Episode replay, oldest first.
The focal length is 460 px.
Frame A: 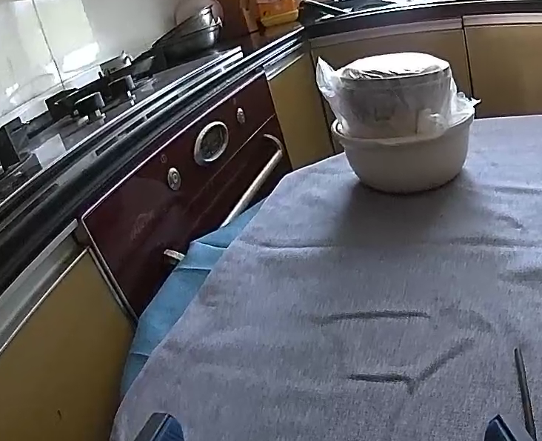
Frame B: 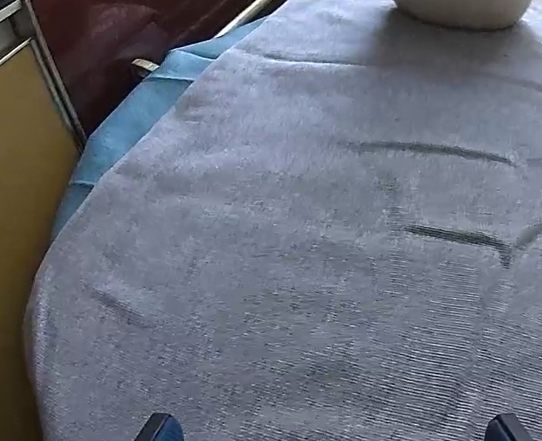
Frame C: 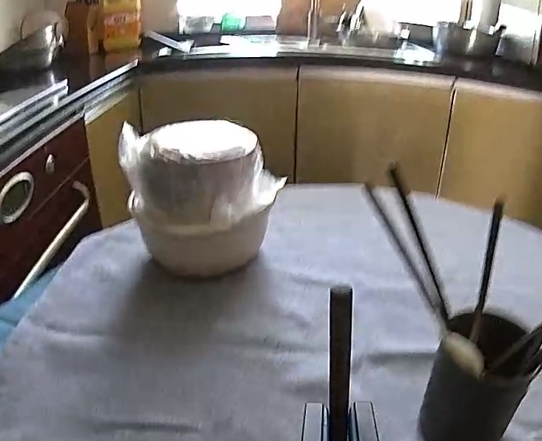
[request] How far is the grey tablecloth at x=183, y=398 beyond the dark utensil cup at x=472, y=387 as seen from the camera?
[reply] Something like 10.6 cm.
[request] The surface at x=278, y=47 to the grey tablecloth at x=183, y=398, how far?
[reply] My estimate is 110.4 cm.
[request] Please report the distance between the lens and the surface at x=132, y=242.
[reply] It's about 61.7 cm away.
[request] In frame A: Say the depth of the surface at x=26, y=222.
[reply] Around 37.2 cm.
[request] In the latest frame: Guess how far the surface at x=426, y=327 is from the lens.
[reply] Close to 44.9 cm.
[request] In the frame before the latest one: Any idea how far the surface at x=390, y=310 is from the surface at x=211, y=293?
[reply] 8.2 cm or so.
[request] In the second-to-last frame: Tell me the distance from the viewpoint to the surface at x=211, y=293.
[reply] Around 20.9 cm.
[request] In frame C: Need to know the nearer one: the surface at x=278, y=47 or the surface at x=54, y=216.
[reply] The surface at x=54, y=216 is the nearer one.
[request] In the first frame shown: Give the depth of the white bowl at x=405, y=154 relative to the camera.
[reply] The white bowl at x=405, y=154 sits about 49.7 cm away.
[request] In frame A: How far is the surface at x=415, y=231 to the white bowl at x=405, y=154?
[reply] Just about 9.3 cm.
